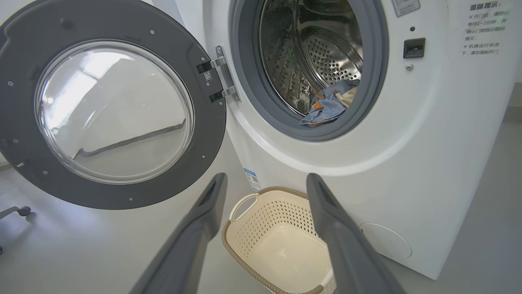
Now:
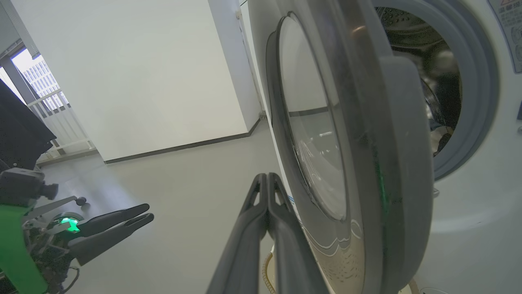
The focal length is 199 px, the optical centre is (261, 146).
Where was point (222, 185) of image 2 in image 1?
hidden
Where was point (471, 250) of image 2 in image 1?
[384, 184]
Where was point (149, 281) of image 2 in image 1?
[111, 275]
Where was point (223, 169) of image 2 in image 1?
hidden
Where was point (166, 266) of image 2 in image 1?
[127, 258]
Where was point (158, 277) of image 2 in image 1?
[120, 269]
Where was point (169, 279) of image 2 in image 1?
[131, 269]
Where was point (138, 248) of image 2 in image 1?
[95, 247]
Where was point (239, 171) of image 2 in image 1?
hidden
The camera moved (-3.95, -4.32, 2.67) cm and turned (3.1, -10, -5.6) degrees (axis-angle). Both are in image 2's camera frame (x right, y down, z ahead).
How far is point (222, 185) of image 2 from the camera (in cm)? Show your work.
In image 1: hidden, so can't triangulate
Depth ≈ 109.5 cm
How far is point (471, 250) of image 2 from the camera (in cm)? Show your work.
In image 1: (384, 184)
Lens distortion: too large to triangulate
Depth ≈ 26.6 cm
